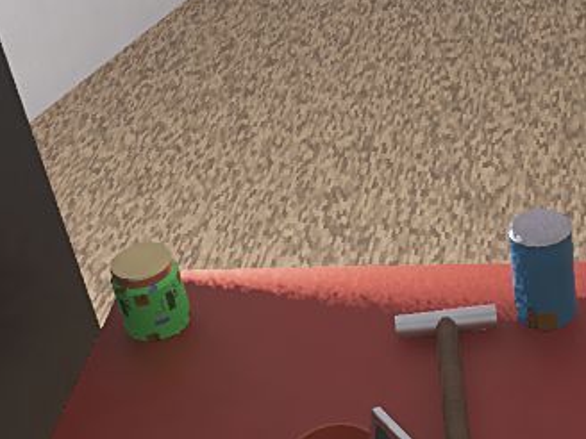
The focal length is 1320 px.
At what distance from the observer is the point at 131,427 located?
142.2 cm

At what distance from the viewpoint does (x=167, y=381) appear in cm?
147.5

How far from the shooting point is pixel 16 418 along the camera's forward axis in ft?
4.949

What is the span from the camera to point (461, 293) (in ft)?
4.954

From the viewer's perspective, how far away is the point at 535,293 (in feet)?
4.594
